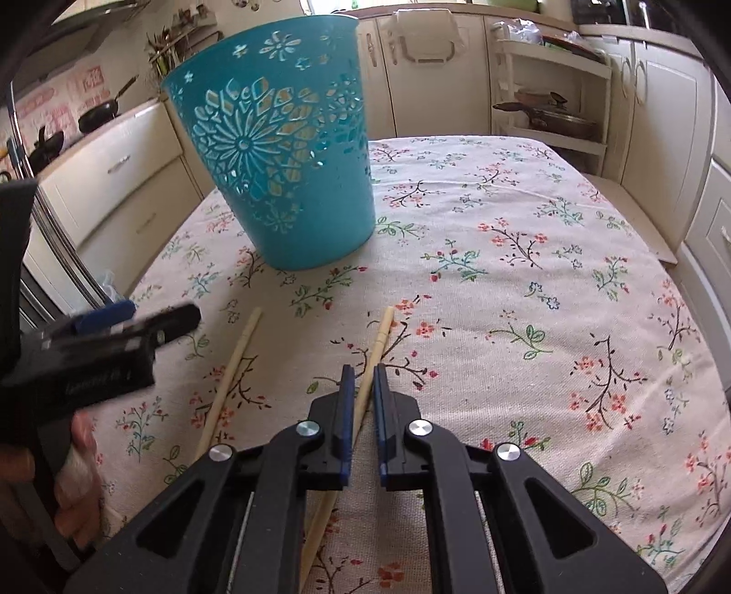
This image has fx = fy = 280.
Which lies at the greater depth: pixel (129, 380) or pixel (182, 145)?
pixel (182, 145)
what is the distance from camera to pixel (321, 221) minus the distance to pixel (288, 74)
7.3 cm
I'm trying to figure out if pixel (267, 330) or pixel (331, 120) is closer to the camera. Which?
pixel (331, 120)
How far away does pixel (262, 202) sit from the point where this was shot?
14.9 cm
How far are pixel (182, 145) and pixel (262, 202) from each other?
148.9 cm
